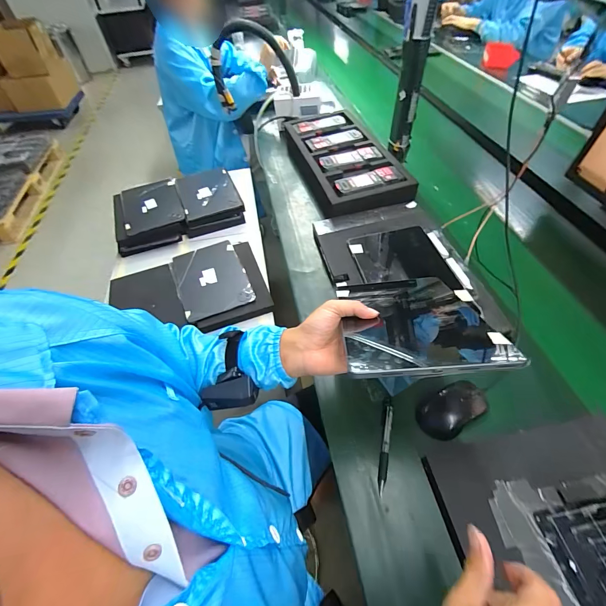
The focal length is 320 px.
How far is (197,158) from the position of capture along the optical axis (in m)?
1.324

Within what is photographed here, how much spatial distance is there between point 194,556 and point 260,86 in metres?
1.308

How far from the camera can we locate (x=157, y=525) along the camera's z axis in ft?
0.684

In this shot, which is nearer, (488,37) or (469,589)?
(469,589)

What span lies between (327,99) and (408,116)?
0.589m

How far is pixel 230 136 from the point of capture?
134.5 centimetres

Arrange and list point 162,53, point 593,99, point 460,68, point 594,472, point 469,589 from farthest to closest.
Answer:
point 460,68 > point 593,99 > point 162,53 > point 594,472 > point 469,589

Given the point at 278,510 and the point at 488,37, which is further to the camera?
the point at 488,37

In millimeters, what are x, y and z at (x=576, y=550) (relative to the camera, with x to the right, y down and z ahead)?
(310, 280, 358)

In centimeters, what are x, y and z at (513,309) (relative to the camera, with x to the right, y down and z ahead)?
(38.7, 1.2, 58.2)

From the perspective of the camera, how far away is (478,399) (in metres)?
0.472

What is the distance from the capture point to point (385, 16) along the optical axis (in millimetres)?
1957

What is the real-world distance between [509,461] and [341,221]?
551 mm

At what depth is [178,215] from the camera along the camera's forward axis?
914 mm

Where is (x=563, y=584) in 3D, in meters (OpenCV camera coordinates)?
(0.281, 0.303, 0.341)

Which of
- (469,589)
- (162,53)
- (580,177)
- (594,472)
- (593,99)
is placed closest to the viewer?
(469,589)

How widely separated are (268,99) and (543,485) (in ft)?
4.166

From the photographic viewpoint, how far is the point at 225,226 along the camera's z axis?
965 millimetres

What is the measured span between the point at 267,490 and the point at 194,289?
509 mm

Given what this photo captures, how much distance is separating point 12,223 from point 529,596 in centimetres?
242.3

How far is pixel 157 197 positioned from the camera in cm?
96.8

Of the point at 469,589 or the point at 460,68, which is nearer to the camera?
the point at 469,589

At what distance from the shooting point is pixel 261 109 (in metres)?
1.153
